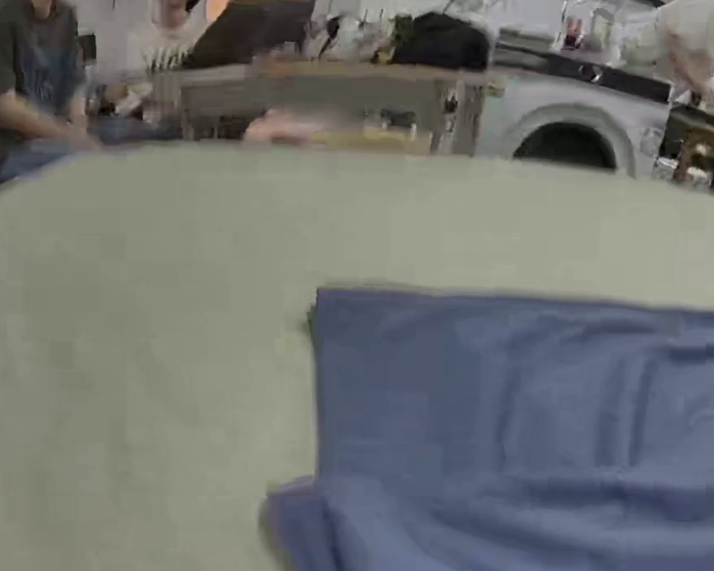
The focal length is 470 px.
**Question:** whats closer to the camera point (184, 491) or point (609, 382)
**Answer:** Point (184, 491).

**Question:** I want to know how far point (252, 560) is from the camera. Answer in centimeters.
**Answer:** Around 17.7 cm.

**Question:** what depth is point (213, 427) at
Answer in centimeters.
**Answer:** Around 24.8 cm.

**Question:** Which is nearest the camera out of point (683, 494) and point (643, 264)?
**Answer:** Point (683, 494).

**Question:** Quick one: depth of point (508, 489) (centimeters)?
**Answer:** Around 20.1 cm.

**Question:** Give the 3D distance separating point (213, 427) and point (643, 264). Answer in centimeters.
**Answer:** Around 49.1 cm.

